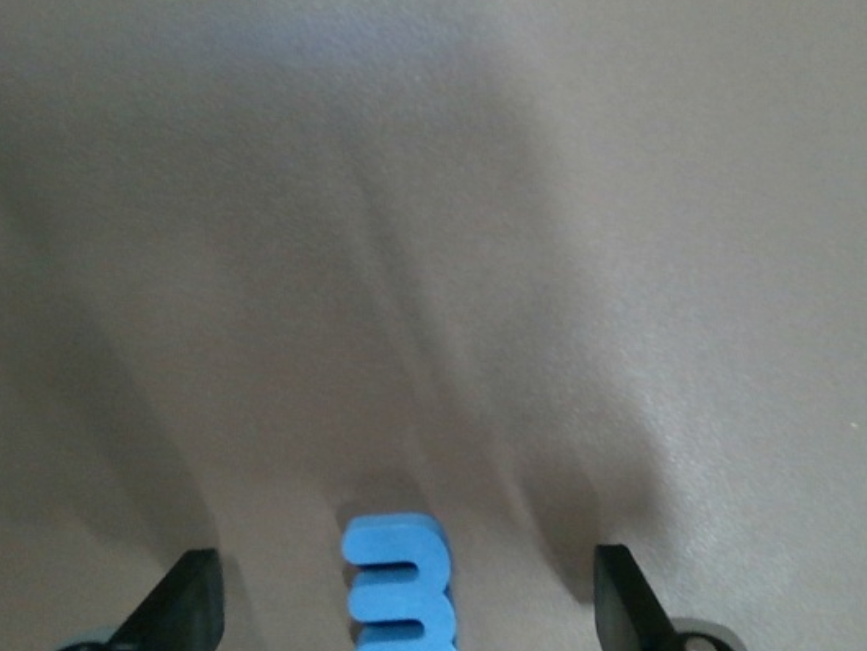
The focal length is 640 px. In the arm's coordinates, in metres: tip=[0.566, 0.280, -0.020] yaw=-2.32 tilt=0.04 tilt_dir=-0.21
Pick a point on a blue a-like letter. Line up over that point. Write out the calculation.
Blue a-like letter: pixel (399, 596)
Spot straight below the gripper: (409, 554)
Gap right in the image ≈ -0.001 m
Gap up in the image ≈ 0.001 m
Image right, in the arm's axes = (cos(yaw), sin(yaw)) = (cos(-2.32), sin(-2.32)) = (-0.681, -0.732)
Image up, in the arm's axes = (-sin(yaw), cos(yaw)) = (0.732, -0.681)
Move = gap right × image right + gap up × image up = -0.001 × (-0.681, -0.732) + 0.001 × (0.732, -0.681) = (0.001, 0.000) m
New position = tip + move = (0.566, 0.280) + (0.001, 0.000) = (0.567, 0.280) m
Distance to move = √(0.001² + 0.000²) = 0.001 m
Lined up before moving (within 0.02 m)? 0.001 < 0.02, so yes
